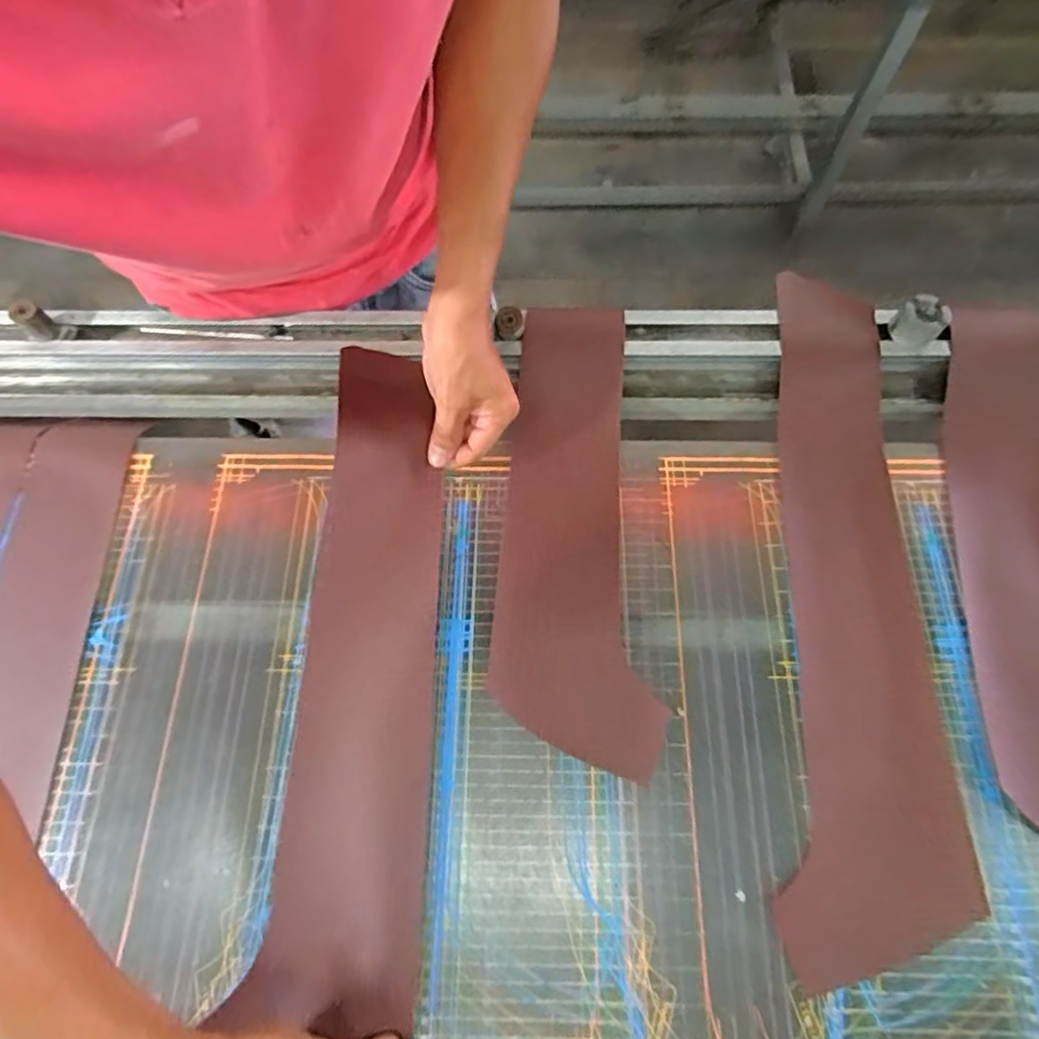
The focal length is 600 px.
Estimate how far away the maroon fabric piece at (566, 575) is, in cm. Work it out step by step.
Edges: (537, 309), (593, 766)
Real size ≈ 38.5 cm
Size in the image = √((593 - 537)² + (766 - 309)²) = 460 px
Depth = focal length · real size / size in the image = 600 · 38.5 / 460 = 50.2 cm
